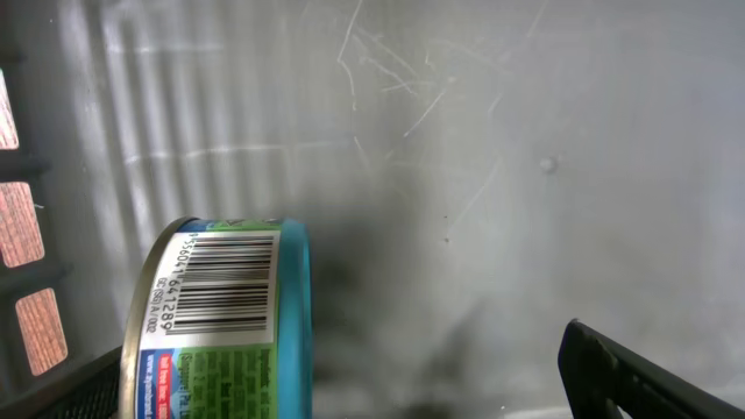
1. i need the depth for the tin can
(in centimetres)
The estimated depth of the tin can from the camera is 7.0 cm.
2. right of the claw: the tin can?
no
